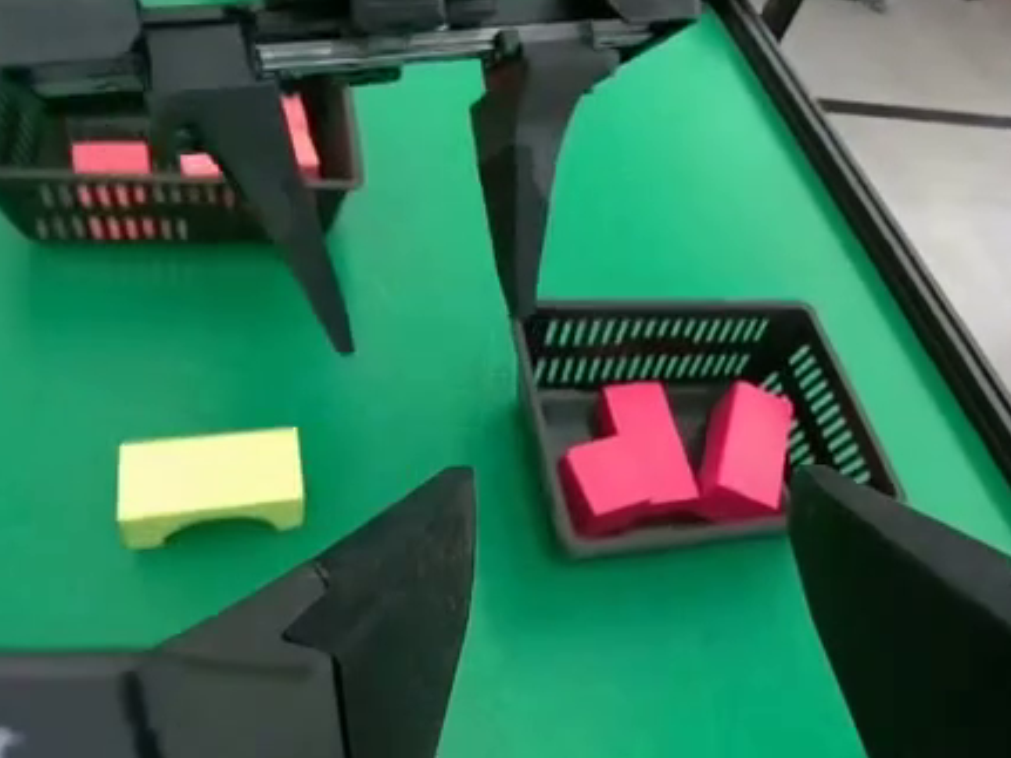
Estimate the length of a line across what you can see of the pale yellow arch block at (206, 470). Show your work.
True span ≈ 3.0 cm
Opposite edges: (203, 435), (212, 522)
Span in pixels = √((212 - 203)² + (522 - 435)²) = 87 px
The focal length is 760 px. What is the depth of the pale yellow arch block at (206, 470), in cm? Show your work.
Depth = focal length · true span / span in pixels = 760 · 3.0 / 87 = 26.2 cm
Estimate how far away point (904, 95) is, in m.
2.38
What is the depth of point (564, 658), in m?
0.28
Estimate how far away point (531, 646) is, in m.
0.28
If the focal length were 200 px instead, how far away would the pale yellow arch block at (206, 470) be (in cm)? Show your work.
Depth = focal length · true span / span in pixels = 200 · 3.0 / 87 = 6.9 cm
